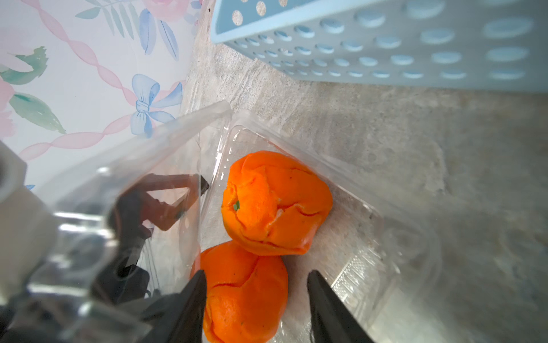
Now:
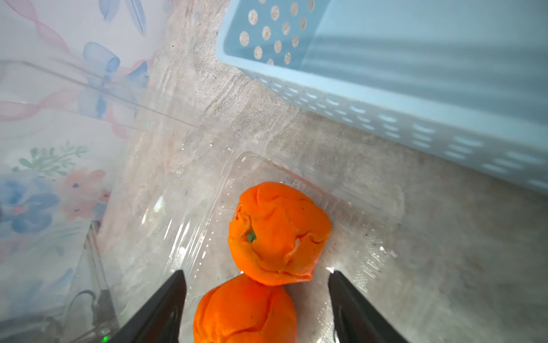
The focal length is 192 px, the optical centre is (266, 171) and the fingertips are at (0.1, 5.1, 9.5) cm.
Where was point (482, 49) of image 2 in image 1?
out of view
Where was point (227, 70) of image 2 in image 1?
[241, 67]
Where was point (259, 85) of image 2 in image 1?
[270, 72]
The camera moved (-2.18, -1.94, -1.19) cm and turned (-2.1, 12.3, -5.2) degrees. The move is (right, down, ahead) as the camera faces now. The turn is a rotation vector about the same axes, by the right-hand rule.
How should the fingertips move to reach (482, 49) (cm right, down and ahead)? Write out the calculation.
Match in image 1: out of view, so can't triangulate
Depth by eye ≈ 10.6 cm
Right of the camera ≈ 11.9 cm
Down from the camera ≈ -6.3 cm
Offset = (right, down, depth) - fingertips = (11.9, -6.3, 10.6) - (0.1, 5.1, 9.5) = (11.8, -11.4, 1.1) cm
Would closing now pinch that exact spot? no
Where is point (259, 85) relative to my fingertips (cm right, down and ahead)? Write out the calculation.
Match in image 1: (270, 72)
Lens distortion: small
Without the rotation = (270, 72) rotated by (2.1, -12.3, 5.2) degrees = (238, 60)
Parallax in y = 60 - 85 = -25 px
Pixels from centre = 60 - 171 = -111 px
Depth = (focal length × move down - pixels from centre × move ahead) / parallax = (192 × (-1.94) - (-111) × (-1.19)) / (-25) = (-372.48 - 132.09) / (-25) = -504.57 / (-25) = 20.2 cm
Right of the camera ≈ -0.8 cm
Down from the camera ≈ -8.4 cm
Offset = (right, down, depth) - fingertips = (-0.8, -8.4, 20.2) - (0.1, 5.1, 9.5) = (-0.9, -13.5, 10.7) cm
Would closing now pinch that exact spot? no
